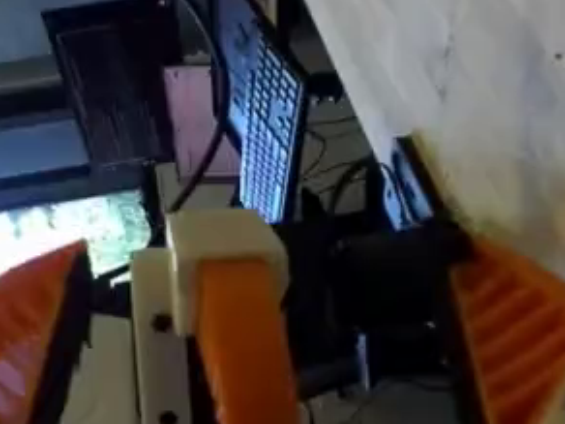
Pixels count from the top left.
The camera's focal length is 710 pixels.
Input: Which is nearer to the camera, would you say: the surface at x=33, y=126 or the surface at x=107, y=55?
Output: the surface at x=107, y=55
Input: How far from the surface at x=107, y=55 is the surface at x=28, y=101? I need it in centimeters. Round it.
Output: 186 cm
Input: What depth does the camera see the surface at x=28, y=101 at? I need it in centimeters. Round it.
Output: 363 cm
